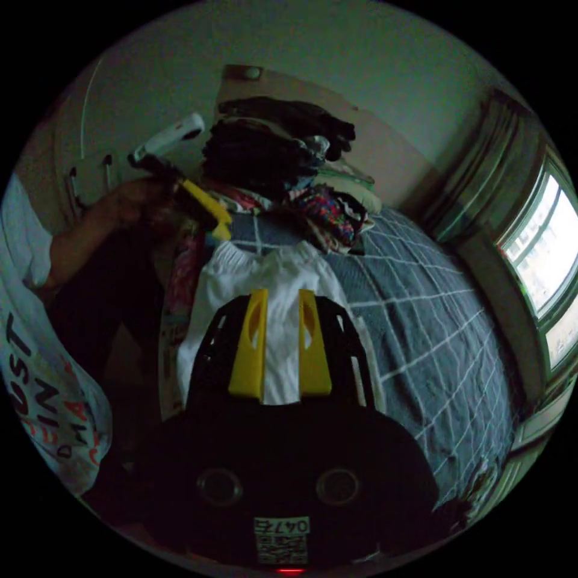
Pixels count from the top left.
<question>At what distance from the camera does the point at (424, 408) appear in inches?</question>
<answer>12.5 in</answer>
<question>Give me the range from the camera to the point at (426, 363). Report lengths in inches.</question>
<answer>15.8 in</answer>
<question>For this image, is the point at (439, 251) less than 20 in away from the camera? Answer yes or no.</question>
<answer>No</answer>
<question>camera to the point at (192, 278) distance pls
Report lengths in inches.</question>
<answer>13.3 in</answer>
